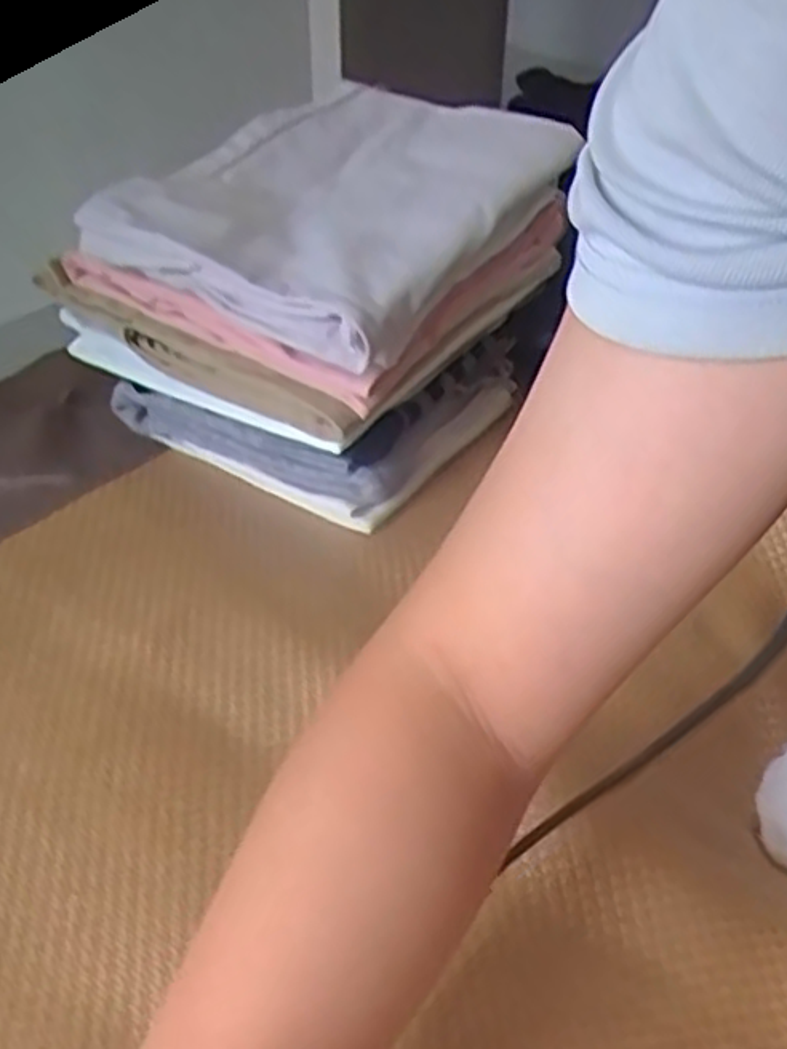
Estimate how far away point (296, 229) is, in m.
0.54
